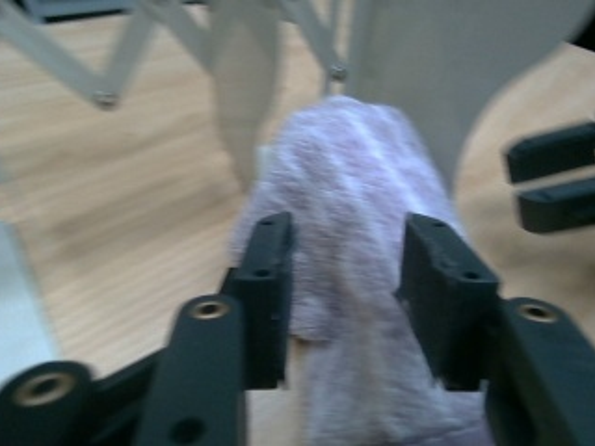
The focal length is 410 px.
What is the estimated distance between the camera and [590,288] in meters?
0.205

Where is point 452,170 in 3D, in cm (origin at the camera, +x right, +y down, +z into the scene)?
(7.6, -2.6, 19.5)

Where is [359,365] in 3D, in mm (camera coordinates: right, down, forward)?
(19, 43, 122)

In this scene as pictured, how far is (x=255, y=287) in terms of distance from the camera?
75 millimetres

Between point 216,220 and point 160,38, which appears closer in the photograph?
point 216,220

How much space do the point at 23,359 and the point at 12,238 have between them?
73mm

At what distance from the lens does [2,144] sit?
26.2cm

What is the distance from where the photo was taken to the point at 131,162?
25.7 centimetres

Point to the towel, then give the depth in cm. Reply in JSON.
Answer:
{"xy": [352, 186], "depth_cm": 14.7}

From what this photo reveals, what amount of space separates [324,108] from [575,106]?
12.63 inches

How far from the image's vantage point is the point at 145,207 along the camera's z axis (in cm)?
22.8

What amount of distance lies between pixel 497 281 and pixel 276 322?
0.134 ft

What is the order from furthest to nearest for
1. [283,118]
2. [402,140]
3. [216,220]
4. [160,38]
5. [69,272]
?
[160,38] → [283,118] → [216,220] → [69,272] → [402,140]

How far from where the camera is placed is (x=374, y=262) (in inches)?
4.80

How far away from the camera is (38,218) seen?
0.710 feet

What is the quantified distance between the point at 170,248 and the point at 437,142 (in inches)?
5.60

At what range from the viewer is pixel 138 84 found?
0.333 meters

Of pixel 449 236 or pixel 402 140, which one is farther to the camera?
pixel 402 140
